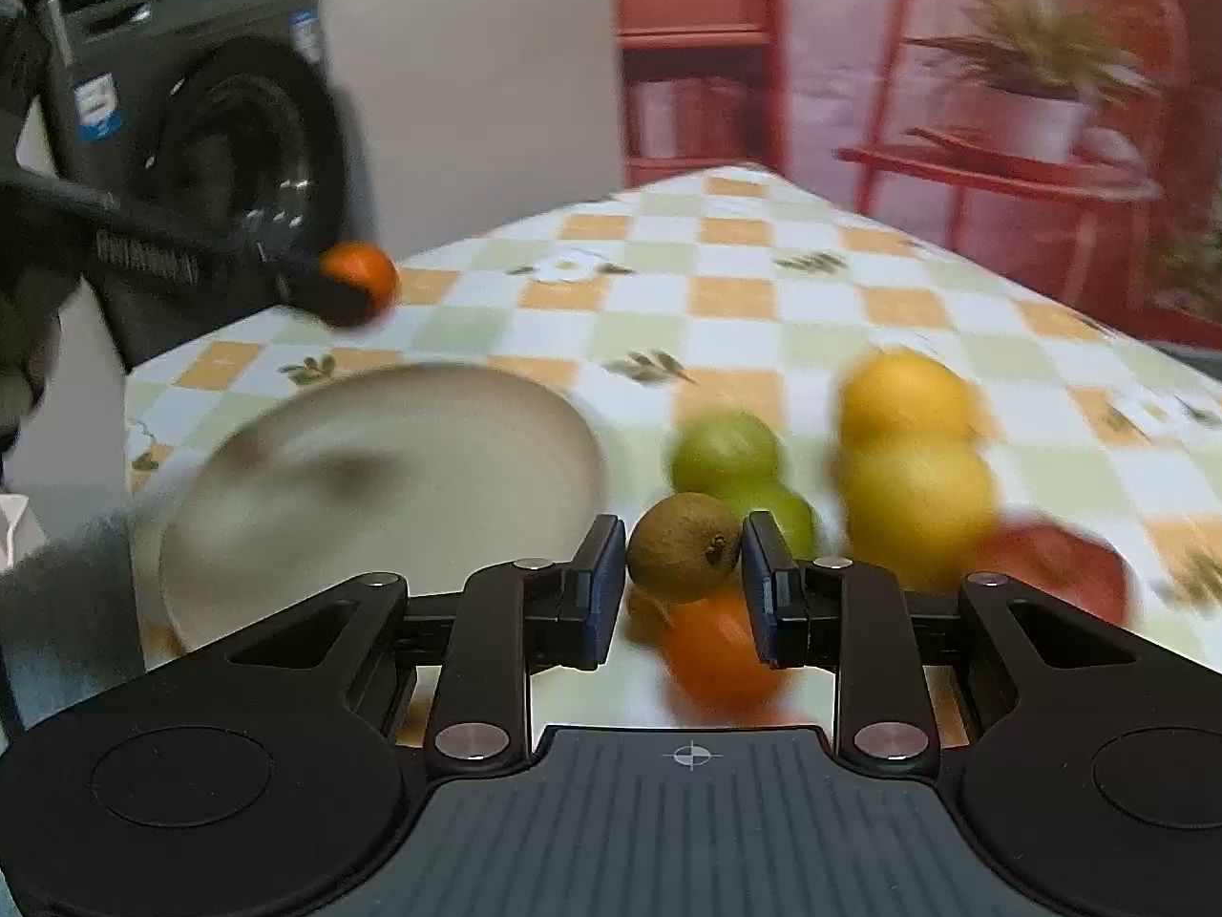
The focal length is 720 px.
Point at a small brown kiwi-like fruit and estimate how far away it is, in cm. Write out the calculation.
Location: (684, 545)
Edges: (677, 602), (690, 493)
Size in pixels = √((690 - 677)² + (602 - 493)²) = 110 px
True size ≈ 2.3 cm
Depth = focal length · true size / size in pixels = 720 · 2.3 / 110 = 15.1 cm
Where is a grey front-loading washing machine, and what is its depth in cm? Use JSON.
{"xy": [192, 109], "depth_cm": 81.3}
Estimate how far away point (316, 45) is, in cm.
111.8
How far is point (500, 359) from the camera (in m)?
0.398
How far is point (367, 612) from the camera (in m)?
0.080
